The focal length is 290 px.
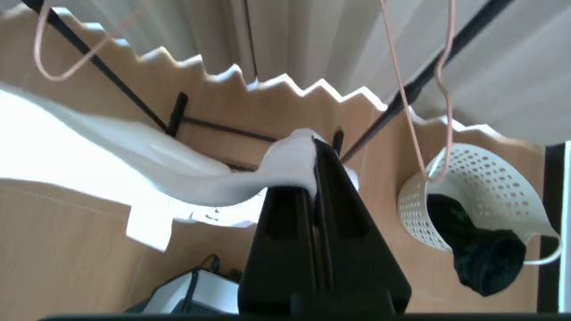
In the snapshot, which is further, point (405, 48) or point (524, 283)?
point (524, 283)

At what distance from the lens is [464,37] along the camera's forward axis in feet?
1.138

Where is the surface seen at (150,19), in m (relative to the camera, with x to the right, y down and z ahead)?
(-0.501, -0.536, 1.097)

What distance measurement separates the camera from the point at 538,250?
1.239m

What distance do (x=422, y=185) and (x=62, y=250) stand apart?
1.448 m

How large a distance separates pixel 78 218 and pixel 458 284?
1641mm

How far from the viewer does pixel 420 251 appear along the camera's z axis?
123.9cm

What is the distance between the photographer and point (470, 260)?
937 millimetres

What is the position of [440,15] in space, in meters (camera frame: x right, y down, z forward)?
(0.436, -0.395, 0.785)

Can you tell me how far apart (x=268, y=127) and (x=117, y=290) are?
0.932m

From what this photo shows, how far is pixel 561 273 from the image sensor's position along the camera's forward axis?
1.142 metres

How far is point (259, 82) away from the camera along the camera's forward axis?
137.1cm

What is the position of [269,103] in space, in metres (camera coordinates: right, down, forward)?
(-0.056, -0.263, 1.371)

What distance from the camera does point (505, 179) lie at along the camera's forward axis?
1079 mm

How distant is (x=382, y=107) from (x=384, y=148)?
0.641ft

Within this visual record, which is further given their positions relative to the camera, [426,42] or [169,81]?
[169,81]

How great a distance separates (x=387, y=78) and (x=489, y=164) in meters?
0.503

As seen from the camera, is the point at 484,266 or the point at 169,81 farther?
the point at 169,81

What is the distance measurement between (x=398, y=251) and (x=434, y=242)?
0.696ft

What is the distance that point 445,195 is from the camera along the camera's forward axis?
1311mm

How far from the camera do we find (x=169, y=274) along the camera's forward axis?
1196 mm
